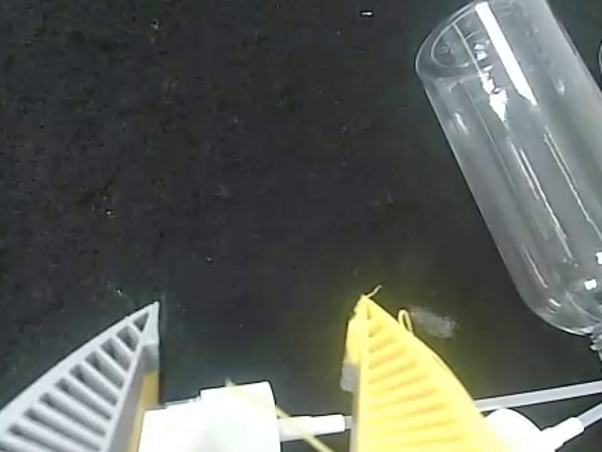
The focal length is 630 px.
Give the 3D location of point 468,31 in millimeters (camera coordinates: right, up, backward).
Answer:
(46, 53, -179)

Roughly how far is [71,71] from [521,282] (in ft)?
0.479

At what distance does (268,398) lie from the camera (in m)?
0.154

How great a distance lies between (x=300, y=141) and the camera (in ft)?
0.644

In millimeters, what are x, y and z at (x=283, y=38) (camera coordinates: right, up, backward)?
(-6, 63, -211)

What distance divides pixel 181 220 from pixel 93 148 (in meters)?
0.034

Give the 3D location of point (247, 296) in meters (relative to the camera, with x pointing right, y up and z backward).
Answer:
(-0.015, -0.020, -0.173)

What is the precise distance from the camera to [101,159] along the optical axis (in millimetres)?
179

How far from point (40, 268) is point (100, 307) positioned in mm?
19

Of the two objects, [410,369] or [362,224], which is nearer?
[410,369]

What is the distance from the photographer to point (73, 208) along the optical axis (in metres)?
0.172

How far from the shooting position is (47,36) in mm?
191

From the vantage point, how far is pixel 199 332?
0.544 ft

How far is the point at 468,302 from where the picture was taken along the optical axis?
18.7 centimetres

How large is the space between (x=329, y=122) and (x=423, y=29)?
54mm

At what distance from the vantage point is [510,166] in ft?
0.572

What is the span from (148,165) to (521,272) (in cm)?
11.0

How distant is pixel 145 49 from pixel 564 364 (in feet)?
0.512

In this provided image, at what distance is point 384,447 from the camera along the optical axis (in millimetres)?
97

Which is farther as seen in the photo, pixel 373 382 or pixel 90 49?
pixel 90 49
